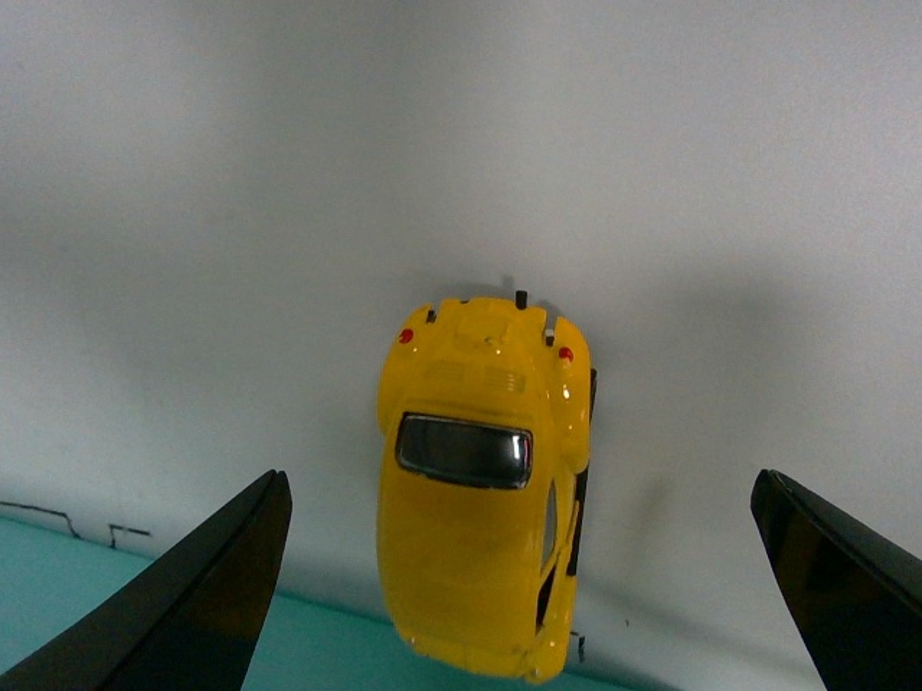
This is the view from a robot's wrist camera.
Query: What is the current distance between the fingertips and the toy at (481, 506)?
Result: 1.0cm
